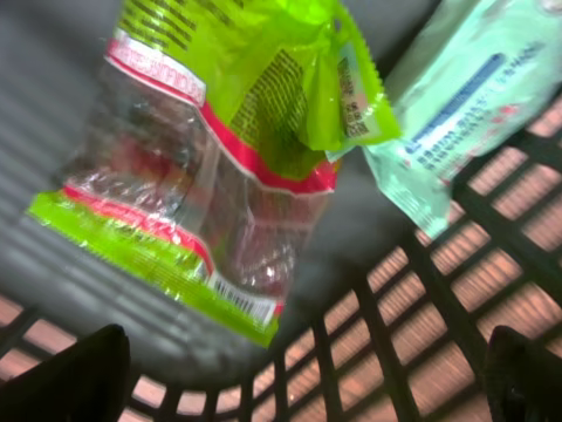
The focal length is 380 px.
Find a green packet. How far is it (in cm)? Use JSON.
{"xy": [491, 58], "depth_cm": 14.6}
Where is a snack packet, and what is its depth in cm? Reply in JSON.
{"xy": [235, 76], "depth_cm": 14.8}
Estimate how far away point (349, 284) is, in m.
0.218
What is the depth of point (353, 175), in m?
0.202
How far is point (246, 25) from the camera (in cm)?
14.4
